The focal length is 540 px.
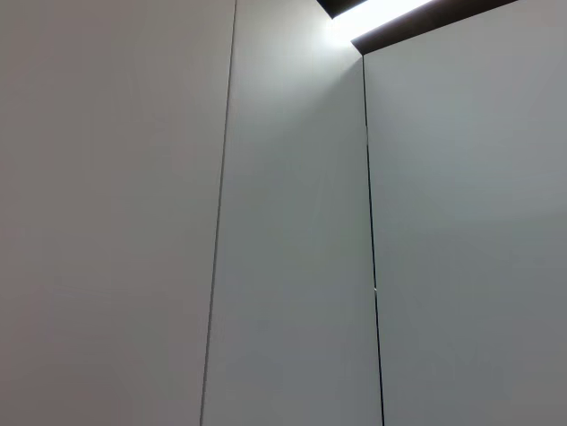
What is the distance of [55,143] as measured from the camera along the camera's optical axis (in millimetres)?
440

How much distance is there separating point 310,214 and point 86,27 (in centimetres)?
40.6

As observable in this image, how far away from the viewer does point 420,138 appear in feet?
3.230

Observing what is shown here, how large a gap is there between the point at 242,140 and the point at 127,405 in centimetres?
34.1

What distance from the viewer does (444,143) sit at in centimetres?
95.4

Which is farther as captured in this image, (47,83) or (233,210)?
(233,210)

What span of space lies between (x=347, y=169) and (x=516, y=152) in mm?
267

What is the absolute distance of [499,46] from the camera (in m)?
0.942

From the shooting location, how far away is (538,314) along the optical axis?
80.0cm

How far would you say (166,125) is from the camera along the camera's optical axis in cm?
55.5

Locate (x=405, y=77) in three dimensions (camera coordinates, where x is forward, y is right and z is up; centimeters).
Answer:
(103.8, 22.9, 25.5)

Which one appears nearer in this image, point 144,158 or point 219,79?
point 144,158

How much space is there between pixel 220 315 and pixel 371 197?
0.512 meters

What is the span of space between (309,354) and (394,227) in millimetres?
342

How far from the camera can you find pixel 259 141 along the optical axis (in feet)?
2.312

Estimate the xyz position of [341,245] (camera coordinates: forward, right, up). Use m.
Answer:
(0.862, 0.092, -0.051)

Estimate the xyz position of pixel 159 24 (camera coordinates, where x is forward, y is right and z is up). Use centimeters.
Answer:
(57.5, -12.9, 19.7)

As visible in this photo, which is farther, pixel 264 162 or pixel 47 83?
pixel 264 162

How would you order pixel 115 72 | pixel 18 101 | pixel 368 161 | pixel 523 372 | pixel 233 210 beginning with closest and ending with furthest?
pixel 18 101, pixel 115 72, pixel 233 210, pixel 523 372, pixel 368 161

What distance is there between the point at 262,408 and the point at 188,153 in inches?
11.45

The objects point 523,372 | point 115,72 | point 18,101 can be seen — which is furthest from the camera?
point 523,372

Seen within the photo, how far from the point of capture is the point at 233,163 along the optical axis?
0.645 meters

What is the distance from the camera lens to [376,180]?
1016 mm
